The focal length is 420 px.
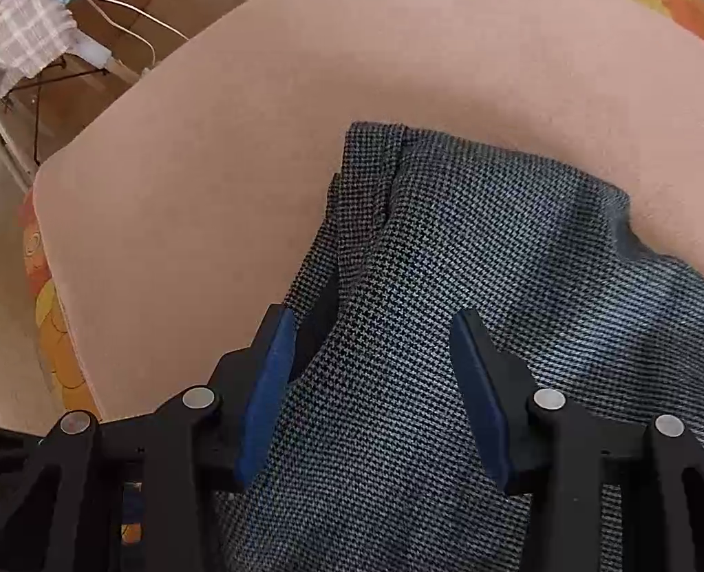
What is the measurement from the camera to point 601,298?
16.2cm

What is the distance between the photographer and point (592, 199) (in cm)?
17.6

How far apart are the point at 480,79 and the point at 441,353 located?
189 mm

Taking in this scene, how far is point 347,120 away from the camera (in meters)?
0.26

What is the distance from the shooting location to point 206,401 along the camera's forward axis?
79 mm

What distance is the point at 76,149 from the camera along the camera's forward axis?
0.32 meters

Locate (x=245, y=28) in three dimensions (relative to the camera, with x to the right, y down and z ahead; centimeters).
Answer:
(-10.2, -23.3, 33.4)

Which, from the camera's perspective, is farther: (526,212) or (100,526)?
(526,212)

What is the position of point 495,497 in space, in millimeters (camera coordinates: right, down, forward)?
(56, 88, 151)

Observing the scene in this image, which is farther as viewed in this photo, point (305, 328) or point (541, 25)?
point (541, 25)

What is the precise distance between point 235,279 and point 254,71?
18.0 centimetres

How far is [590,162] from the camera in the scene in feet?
0.70

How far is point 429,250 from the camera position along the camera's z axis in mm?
175

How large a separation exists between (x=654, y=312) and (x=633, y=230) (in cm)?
5.7

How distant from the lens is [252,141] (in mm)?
271

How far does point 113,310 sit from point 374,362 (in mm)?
178

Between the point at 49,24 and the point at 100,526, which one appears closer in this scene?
the point at 100,526
